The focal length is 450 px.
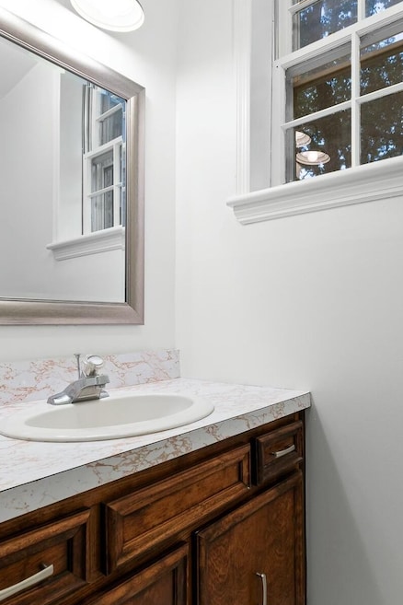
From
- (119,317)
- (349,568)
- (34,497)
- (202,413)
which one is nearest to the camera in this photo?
(34,497)

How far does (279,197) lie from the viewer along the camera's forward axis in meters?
1.45

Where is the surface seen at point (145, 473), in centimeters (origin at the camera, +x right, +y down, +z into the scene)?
(-10, 32, 85)

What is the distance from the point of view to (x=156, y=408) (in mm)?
1333

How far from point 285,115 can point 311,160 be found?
0.22 metres

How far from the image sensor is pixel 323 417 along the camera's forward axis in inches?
52.9

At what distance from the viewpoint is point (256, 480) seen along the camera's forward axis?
1135 millimetres

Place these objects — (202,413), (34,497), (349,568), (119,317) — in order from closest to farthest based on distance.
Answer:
(34,497)
(202,413)
(349,568)
(119,317)

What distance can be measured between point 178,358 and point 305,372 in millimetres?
544

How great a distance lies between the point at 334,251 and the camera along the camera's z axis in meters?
1.34

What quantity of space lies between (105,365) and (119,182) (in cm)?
63

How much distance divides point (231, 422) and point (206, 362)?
624 mm

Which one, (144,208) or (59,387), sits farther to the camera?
(144,208)

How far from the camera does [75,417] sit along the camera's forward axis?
1217mm

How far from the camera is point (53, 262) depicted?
4.63 feet

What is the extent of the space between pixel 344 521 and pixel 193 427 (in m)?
0.67

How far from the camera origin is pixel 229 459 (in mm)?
1044

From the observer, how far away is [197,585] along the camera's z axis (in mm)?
948

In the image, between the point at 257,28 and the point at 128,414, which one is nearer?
the point at 128,414

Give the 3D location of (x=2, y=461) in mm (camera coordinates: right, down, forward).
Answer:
(-325, 261, 752)

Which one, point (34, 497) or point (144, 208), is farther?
point (144, 208)

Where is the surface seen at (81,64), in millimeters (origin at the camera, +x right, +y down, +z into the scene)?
(-378, -751, 1485)

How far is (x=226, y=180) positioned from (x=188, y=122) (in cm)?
33
